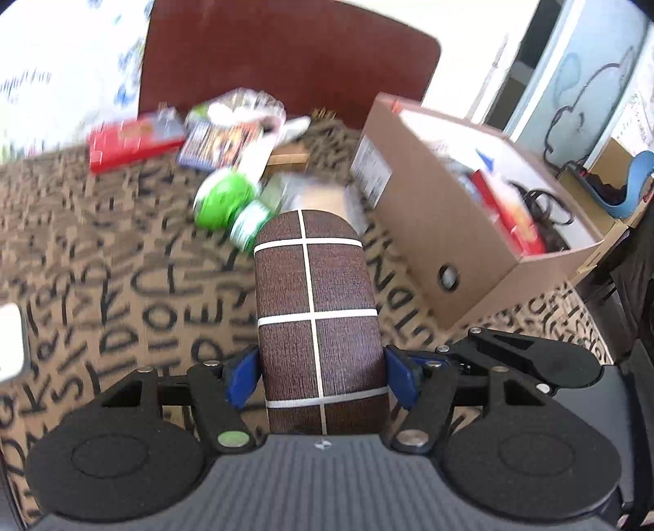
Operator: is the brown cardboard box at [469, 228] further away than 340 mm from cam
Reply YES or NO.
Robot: NO
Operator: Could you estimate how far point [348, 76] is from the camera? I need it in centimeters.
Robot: 43.2 cm
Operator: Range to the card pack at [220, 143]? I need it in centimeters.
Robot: 31.5 cm
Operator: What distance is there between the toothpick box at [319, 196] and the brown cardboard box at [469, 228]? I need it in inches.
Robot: 6.7 in
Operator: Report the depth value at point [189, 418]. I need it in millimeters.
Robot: 172 mm
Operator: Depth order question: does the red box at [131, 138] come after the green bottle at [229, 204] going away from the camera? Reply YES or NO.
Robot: YES
